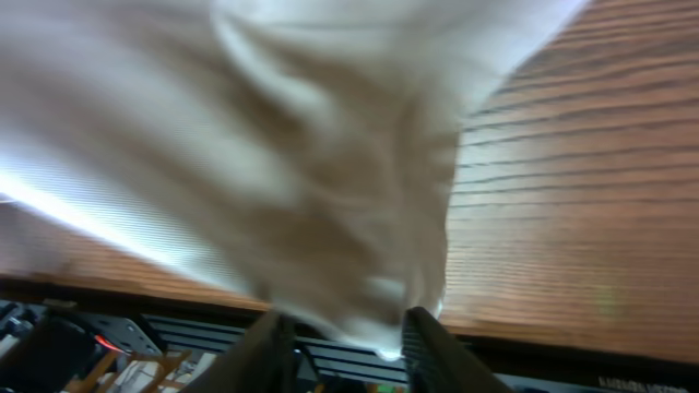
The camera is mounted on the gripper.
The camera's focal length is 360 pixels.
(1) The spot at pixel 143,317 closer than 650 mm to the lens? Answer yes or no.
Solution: Yes.
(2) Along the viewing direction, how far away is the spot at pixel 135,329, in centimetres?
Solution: 35.2 cm.
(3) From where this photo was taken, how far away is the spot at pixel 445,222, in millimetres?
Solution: 204 mm.
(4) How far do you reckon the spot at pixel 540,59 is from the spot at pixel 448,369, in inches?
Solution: 5.2 in.
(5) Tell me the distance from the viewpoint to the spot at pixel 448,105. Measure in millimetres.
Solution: 161 mm.
